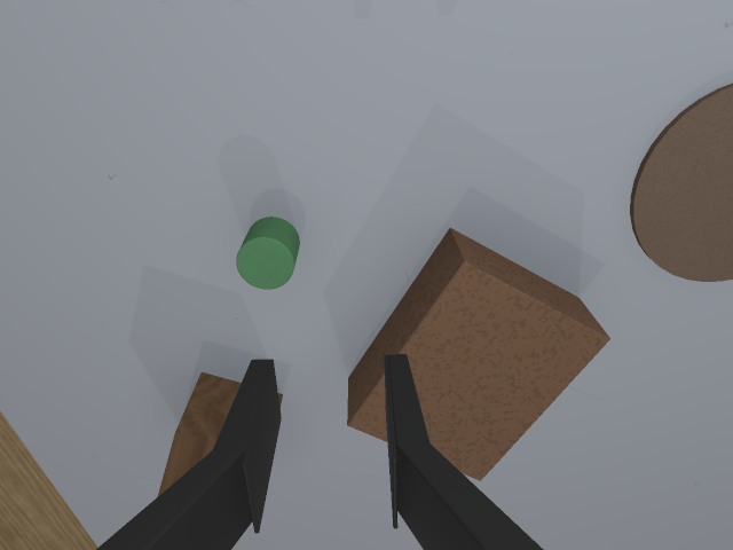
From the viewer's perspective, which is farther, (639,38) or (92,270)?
(92,270)

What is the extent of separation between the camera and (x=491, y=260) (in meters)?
0.25

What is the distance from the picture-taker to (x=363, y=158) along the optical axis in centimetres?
24.9

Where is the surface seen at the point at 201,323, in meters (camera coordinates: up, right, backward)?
(-0.027, -0.091, -0.289)

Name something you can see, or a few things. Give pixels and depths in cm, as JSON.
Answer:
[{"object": "box", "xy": [477, 353], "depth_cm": 25.1}, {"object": "cylinder", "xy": [268, 253], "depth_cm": 24.1}]

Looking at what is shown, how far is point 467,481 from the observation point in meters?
0.09

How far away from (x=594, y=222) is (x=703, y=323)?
0.312 feet

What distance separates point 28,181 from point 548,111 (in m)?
0.25

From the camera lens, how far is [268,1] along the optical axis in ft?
0.72

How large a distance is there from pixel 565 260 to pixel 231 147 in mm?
178

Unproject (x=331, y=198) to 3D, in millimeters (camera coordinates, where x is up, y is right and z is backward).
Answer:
(37, -17, -258)

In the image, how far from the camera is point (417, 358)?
0.25 m

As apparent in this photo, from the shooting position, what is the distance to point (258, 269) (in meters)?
0.24

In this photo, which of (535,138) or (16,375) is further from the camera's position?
(16,375)

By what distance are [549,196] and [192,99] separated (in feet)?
0.57

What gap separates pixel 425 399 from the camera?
0.26 m

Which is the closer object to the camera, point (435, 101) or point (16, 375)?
point (435, 101)

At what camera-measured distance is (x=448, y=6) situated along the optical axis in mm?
221
